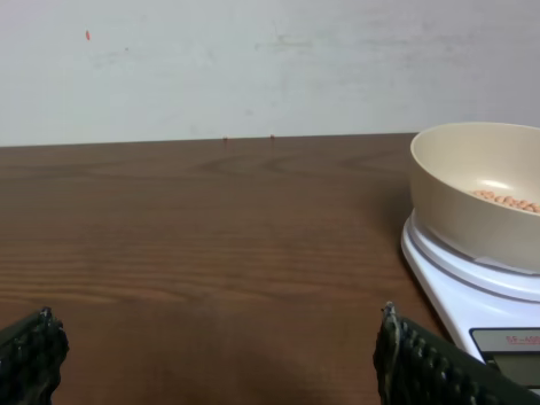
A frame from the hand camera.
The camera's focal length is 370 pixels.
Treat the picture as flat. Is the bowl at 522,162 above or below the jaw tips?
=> above
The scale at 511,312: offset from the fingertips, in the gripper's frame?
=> right 0.207 m, then down 0.114 m, then forward 0.132 m
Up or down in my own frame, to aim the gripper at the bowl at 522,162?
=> down
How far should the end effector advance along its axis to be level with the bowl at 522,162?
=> approx. 0.258 m
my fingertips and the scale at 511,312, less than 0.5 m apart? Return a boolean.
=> true
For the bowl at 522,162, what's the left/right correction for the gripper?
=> right 0.281 m
